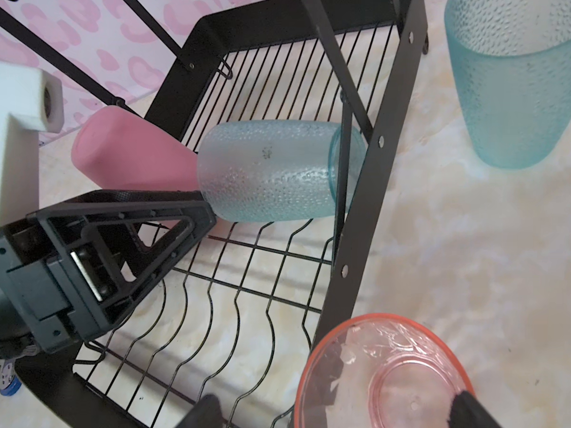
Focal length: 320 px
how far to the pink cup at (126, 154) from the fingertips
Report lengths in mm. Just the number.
262

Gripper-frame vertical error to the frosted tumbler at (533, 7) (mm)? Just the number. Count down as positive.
-114

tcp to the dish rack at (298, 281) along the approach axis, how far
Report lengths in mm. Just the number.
170

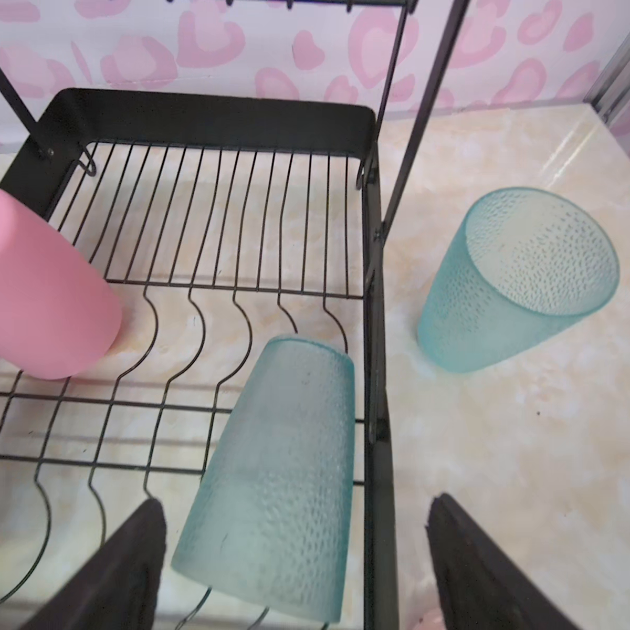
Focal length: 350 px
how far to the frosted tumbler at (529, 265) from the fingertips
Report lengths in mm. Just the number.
227

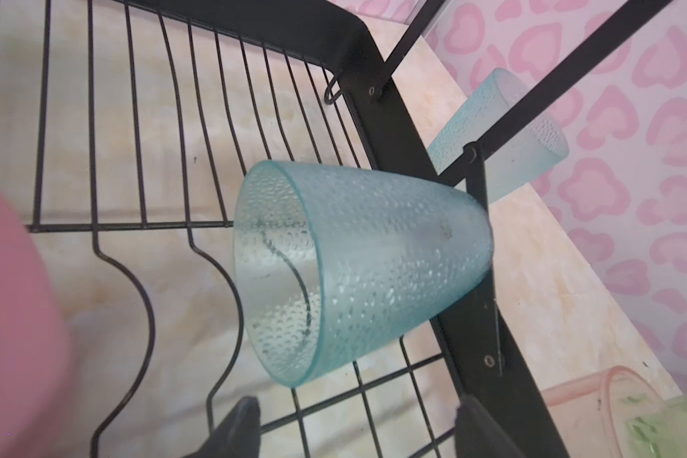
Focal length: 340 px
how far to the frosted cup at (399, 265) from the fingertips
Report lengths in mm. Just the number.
48

